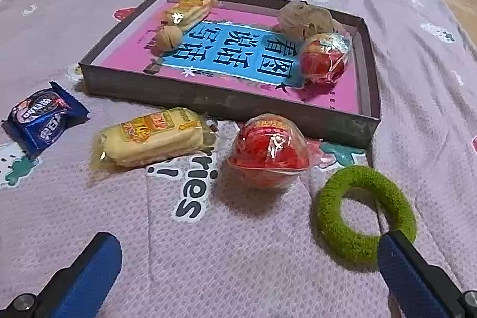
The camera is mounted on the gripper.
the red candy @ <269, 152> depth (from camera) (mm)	191
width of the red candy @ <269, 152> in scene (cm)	4.9
